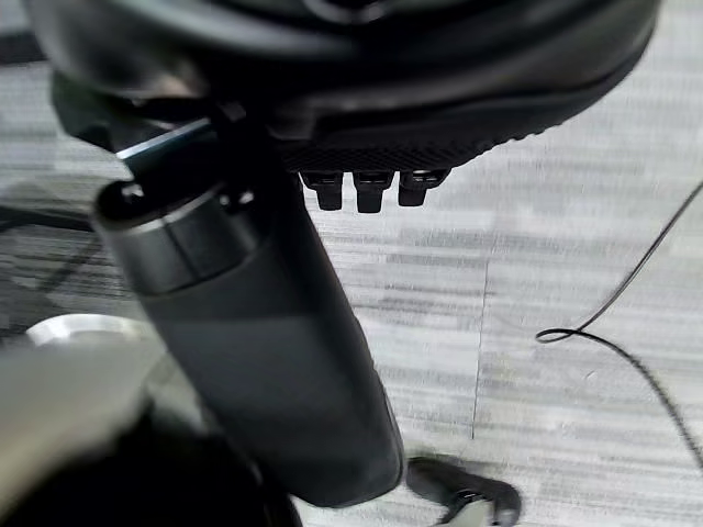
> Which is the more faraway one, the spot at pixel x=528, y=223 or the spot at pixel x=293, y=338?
The spot at pixel x=528, y=223.
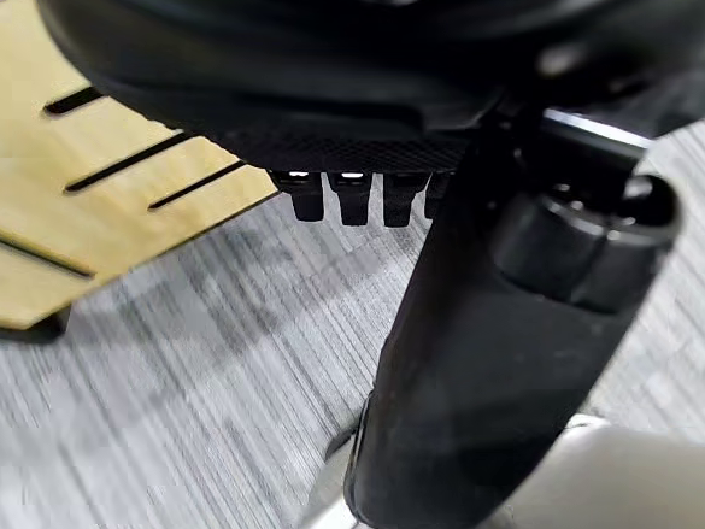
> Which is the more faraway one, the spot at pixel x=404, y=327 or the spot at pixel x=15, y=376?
The spot at pixel x=15, y=376.
